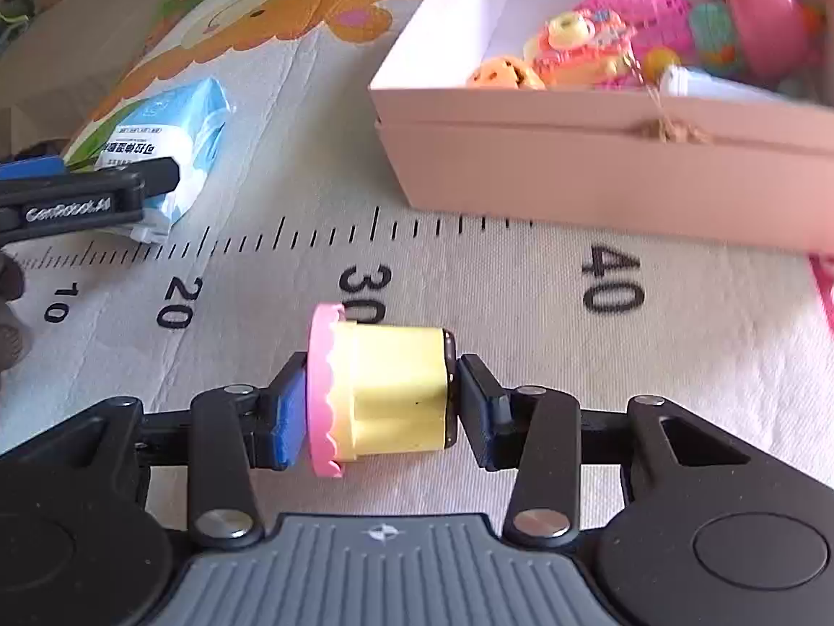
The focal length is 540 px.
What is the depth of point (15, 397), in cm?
25.3
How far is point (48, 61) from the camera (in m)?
0.993
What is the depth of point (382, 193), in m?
0.259
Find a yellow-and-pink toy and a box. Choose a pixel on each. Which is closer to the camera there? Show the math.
Yellow-and-pink toy: at (377, 383), depth ≈ 11.8 cm
Box: at (802, 177), depth ≈ 13.9 cm
Compare the depths: 11.8 < 13.9
Closer: yellow-and-pink toy
